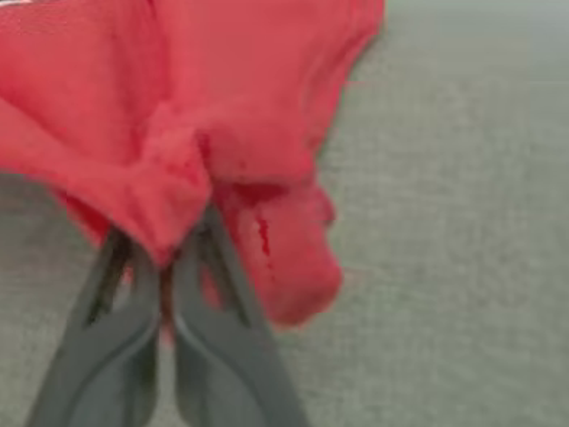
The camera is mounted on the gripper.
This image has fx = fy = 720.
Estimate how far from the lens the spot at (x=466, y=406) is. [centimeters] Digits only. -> 18.3
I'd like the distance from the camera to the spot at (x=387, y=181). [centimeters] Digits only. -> 23.0
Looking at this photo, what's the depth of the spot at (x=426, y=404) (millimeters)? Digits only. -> 181
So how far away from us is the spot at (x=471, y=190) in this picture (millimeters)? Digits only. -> 234
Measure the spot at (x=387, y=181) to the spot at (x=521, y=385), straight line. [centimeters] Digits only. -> 7.1
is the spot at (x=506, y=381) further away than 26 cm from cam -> No.
